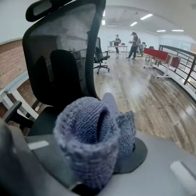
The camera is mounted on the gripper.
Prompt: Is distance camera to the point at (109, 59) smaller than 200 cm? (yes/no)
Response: No

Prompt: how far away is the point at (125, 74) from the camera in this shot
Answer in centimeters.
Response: 169.5 cm

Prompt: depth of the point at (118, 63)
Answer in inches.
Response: 99.4 in

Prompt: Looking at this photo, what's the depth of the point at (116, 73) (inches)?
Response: 70.5 in

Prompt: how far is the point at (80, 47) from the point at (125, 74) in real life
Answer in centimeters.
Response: 180.0 cm

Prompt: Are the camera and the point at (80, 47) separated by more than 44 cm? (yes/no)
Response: No

